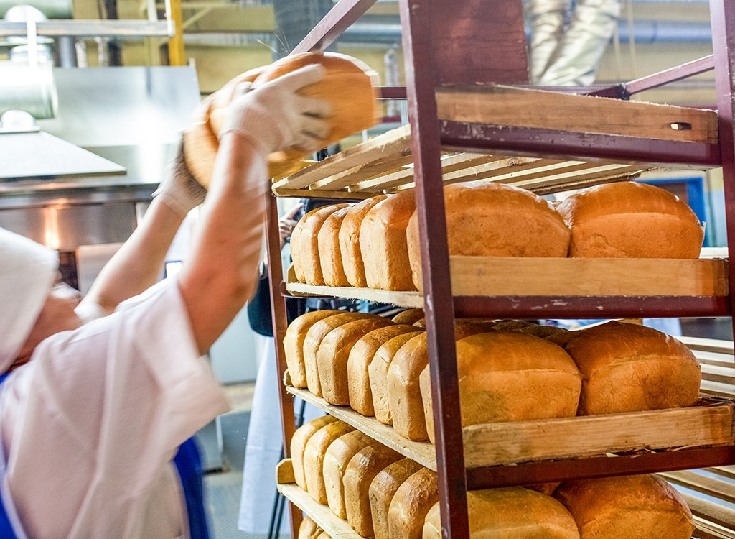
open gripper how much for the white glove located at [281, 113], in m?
The physical width of the white glove located at [281, 113] comes out to 0.10 metres.
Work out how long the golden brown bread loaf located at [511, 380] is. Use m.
The actual length of the golden brown bread loaf located at [511, 380] is close to 0.24 metres.
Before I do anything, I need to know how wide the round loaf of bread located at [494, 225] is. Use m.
The round loaf of bread located at [494, 225] measures 0.11 metres across.
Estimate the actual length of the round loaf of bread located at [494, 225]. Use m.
Taking its longest dimension, the round loaf of bread located at [494, 225] measures about 0.24 metres.
